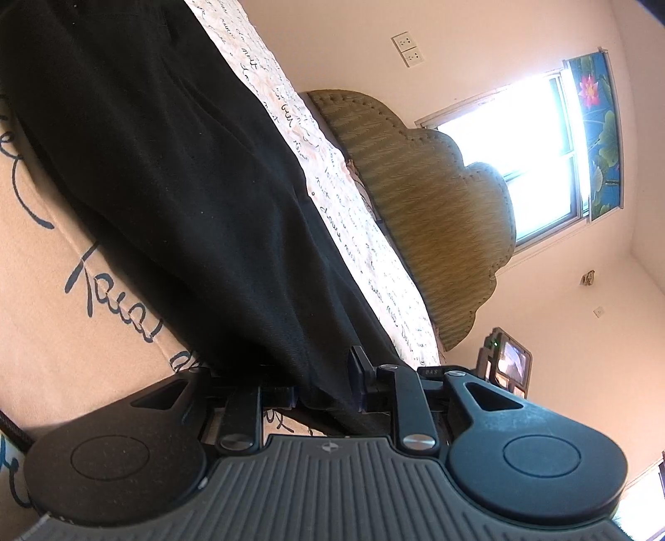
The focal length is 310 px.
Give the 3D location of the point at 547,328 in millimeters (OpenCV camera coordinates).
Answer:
(1843, 400, 2102)

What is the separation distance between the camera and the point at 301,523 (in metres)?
0.039

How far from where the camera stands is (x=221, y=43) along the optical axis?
0.718ft

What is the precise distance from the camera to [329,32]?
3.518 ft

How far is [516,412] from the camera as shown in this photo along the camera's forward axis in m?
0.064

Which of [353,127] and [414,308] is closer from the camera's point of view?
[414,308]

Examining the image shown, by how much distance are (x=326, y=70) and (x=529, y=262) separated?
188.2 cm

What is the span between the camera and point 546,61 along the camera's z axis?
105.5 cm

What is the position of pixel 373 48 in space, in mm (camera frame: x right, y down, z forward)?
(209, -1081, 1124)

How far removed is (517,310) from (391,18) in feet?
7.544

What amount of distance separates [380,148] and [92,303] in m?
1.519

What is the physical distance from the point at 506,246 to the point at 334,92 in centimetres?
143.9

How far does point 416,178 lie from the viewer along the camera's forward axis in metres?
1.506

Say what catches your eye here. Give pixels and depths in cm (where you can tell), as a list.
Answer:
- olive scalloped headboard [437,199]: 158.4 cm
- bright window [520,159]

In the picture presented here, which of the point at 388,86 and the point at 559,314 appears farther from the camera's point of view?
the point at 559,314

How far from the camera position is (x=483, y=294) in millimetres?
2066

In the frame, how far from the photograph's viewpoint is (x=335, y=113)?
1.288 m
